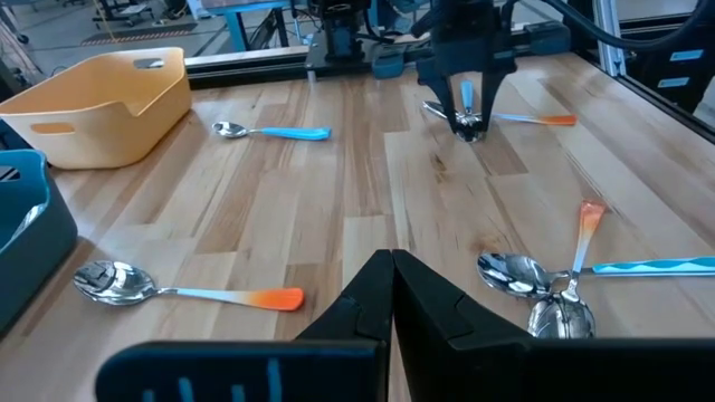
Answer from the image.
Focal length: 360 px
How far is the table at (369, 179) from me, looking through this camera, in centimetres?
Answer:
35.8 centimetres.
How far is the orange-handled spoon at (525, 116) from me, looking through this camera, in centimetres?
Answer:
42.2 centimetres.
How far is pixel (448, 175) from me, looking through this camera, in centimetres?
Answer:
35.1 centimetres.
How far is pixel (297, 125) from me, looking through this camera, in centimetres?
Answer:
46.1 centimetres.
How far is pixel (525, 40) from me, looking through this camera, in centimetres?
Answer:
33.3 centimetres.
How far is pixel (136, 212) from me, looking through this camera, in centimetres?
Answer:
35.1 centimetres.
